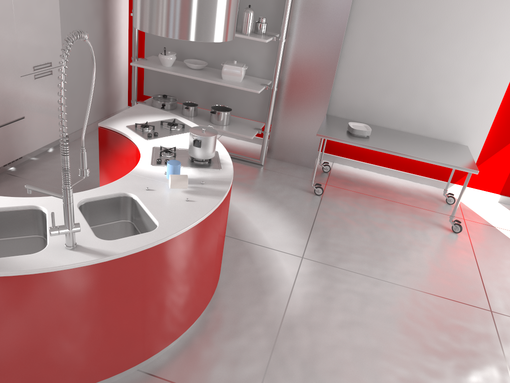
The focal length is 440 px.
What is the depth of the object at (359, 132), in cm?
457.9
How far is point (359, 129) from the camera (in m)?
4.555
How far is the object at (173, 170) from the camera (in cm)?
264.9
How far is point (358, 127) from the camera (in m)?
4.550
